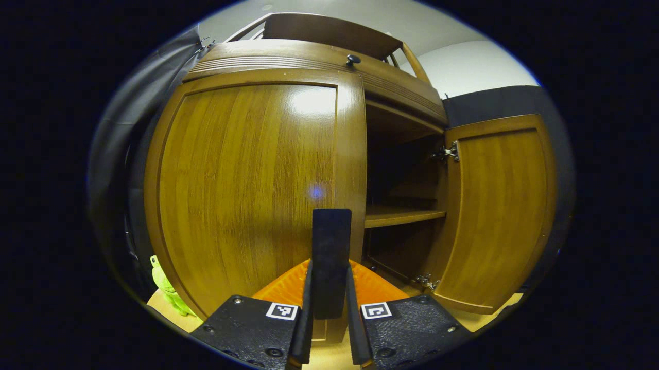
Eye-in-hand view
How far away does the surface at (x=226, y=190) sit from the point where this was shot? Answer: ~14.4 centimeters.
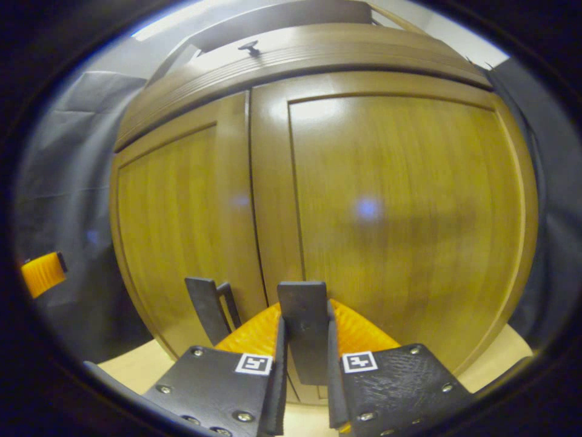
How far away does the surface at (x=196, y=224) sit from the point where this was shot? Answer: ~17.6 centimeters.
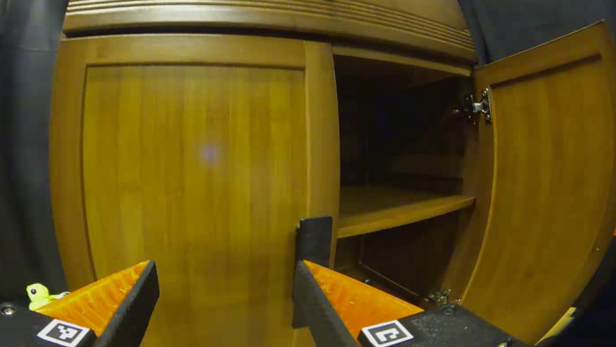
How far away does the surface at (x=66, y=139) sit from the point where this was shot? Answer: ~15.9 centimeters.
